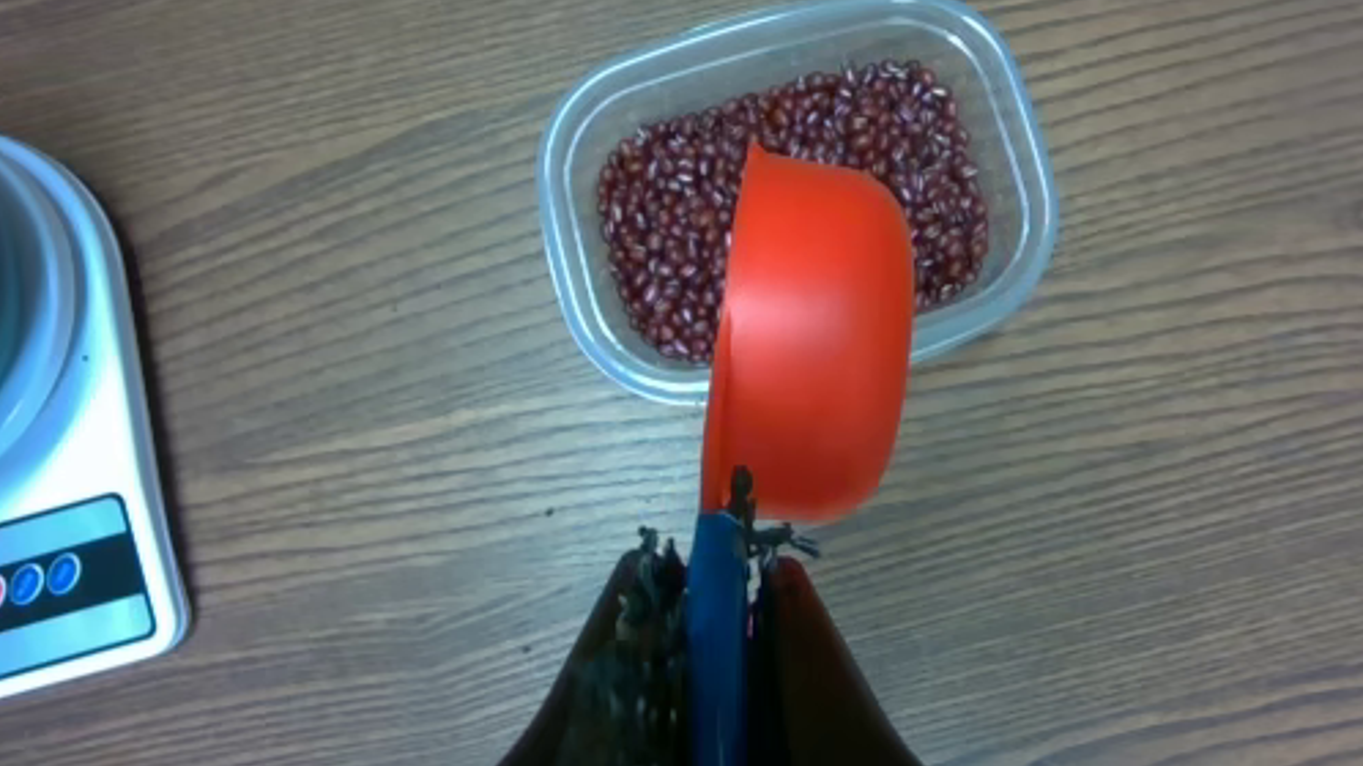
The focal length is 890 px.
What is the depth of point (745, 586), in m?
0.080
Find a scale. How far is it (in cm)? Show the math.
Position in the image: (26, 575)
Edges: (30, 149), (30, 690)
Span in the image = 690 - 149 = 541 px
Actual span ~ 20.4 cm
Distance = focal length * actual span / span in the image = 890 * 20.4 / 541 = 33.6 cm
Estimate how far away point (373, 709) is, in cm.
33.2
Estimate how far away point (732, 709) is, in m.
0.067
